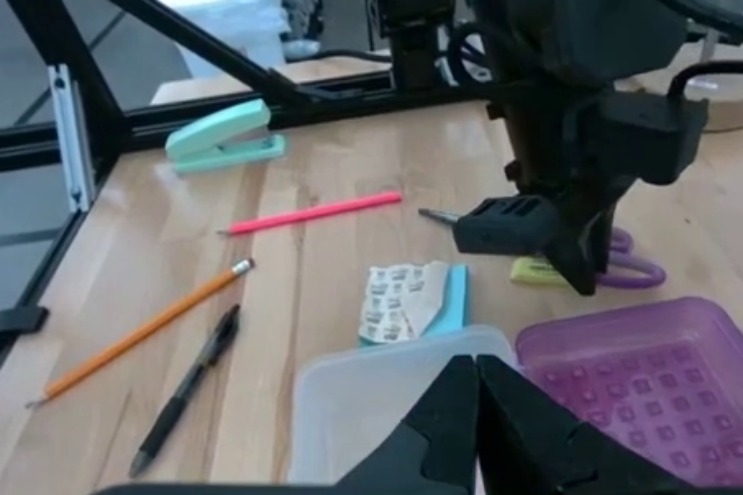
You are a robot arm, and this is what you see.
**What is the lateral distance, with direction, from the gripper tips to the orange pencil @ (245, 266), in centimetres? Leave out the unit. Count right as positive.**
-15.8

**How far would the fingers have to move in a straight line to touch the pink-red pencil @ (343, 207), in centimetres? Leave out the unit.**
39.7

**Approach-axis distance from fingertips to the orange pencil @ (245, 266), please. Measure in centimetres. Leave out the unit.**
32.3

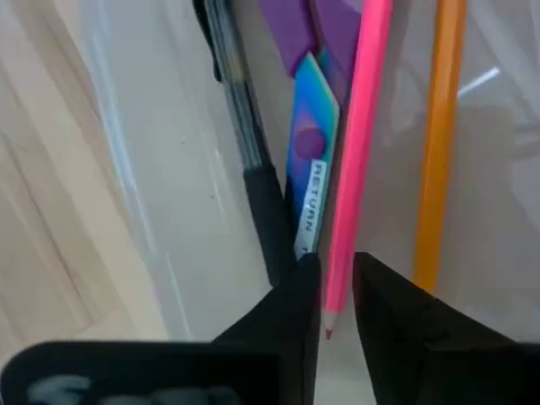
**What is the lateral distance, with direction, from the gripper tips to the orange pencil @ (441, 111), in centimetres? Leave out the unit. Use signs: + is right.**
+2.9

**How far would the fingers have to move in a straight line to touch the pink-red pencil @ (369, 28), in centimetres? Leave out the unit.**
6.7

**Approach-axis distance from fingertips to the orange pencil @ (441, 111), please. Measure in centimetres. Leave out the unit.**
0.8

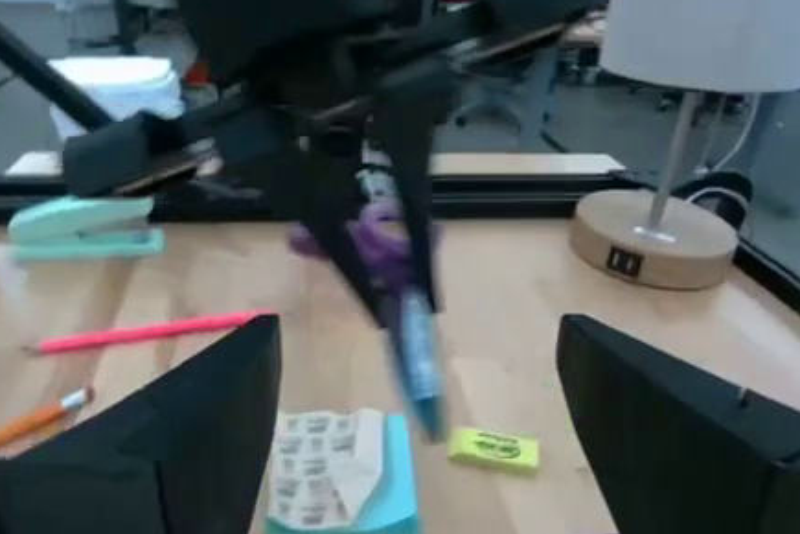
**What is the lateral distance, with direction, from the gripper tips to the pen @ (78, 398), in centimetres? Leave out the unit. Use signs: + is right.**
-17.9

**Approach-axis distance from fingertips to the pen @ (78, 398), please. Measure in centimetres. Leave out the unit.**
19.8

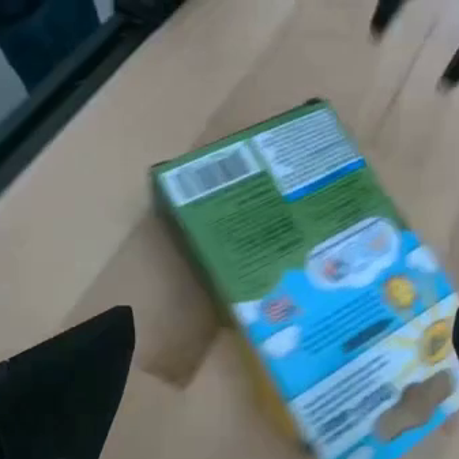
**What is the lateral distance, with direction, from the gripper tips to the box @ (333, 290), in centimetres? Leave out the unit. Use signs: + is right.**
+1.5

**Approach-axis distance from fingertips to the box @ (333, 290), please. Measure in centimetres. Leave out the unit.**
3.1

